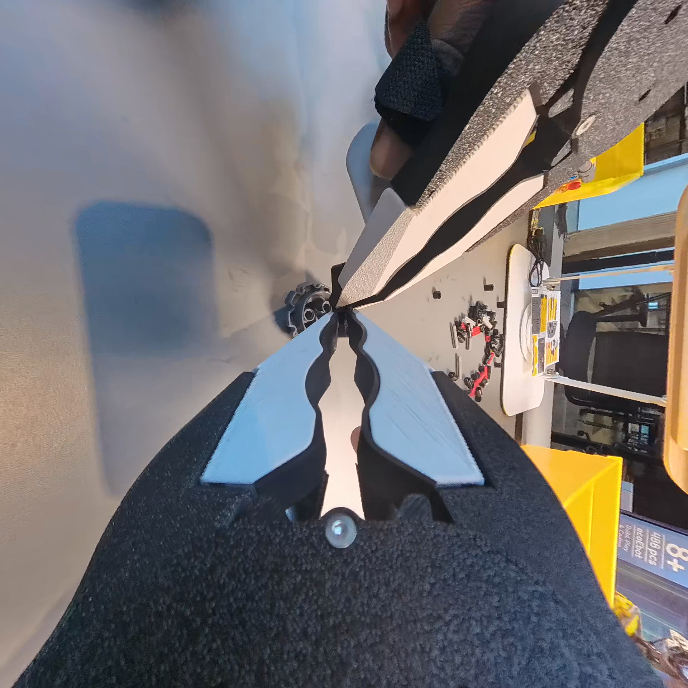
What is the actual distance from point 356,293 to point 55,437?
0.13 meters

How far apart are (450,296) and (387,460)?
24.6cm

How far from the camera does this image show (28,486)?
10.3cm

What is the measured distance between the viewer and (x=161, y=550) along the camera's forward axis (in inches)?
2.05

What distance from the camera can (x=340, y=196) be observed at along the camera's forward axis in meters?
0.19

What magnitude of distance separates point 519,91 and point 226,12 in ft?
0.51

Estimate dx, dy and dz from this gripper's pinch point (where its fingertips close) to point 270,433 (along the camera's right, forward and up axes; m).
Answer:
(-0.019, -0.079, -0.037)

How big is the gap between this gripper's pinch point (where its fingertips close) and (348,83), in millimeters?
162

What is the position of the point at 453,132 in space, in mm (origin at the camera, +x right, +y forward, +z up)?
(30, 80, 58)

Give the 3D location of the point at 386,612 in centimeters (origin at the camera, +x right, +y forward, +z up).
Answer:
(0.6, 4.2, -3.9)

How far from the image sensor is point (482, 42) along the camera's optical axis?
7.1cm

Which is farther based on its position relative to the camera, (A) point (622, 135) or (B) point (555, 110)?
(A) point (622, 135)

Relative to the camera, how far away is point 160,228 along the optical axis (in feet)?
0.41

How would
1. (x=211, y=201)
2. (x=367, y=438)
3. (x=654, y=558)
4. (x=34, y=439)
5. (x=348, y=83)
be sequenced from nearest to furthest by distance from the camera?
(x=367, y=438) < (x=34, y=439) < (x=211, y=201) < (x=348, y=83) < (x=654, y=558)

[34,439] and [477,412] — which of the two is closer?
[477,412]

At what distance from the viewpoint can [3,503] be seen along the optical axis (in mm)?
99

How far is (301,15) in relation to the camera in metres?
0.17

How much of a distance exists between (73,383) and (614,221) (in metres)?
4.38

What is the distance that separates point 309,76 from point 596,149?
0.16 m

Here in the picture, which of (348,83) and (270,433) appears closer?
(270,433)

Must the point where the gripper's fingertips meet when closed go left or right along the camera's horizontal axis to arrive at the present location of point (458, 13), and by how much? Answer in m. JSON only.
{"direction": "right", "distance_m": 0.032}

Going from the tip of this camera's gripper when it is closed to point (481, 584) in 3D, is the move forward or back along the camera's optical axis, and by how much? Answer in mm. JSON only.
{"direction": "back", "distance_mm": 107}

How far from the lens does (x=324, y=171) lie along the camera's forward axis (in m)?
0.18

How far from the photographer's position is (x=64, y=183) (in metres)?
0.11

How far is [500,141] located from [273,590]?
12.4 centimetres

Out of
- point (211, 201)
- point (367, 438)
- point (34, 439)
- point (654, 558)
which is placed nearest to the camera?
point (367, 438)

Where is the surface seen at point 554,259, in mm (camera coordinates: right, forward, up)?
(365, 500, 146)
